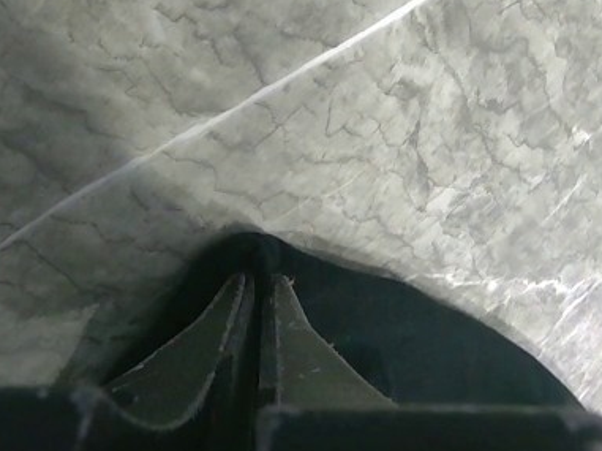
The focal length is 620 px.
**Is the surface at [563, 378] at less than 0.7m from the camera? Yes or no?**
Yes

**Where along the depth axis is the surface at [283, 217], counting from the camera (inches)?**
6.1in

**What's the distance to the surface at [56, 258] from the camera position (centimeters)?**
12.0cm

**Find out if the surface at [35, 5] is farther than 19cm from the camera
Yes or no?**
No

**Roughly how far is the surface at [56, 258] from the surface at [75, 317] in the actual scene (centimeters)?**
1.6cm

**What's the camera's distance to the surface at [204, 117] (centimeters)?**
12.6cm

